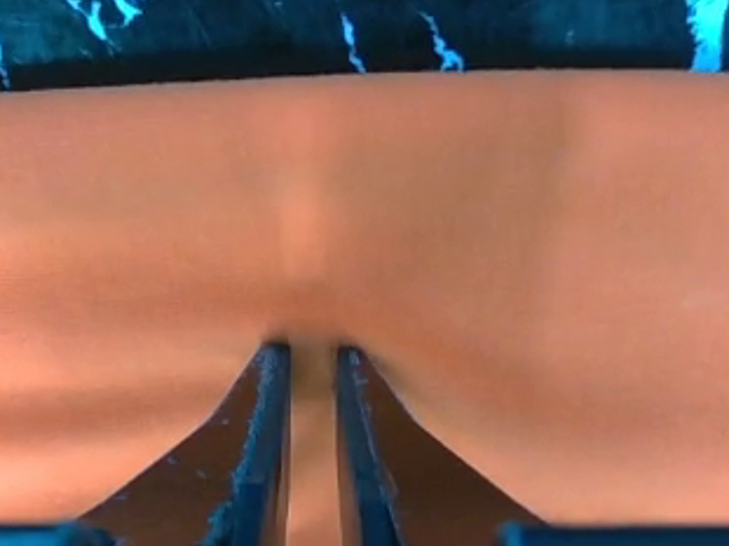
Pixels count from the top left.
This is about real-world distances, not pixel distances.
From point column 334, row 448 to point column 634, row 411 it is 5.0 cm.
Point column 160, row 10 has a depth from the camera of 13.4 cm.
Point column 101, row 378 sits 15.1 cm from the camera.
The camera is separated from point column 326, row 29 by 13.6 cm.
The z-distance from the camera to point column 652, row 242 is 14.3 cm.
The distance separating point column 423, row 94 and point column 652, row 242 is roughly 4.2 cm.
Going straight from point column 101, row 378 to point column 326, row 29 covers 6.8 cm.
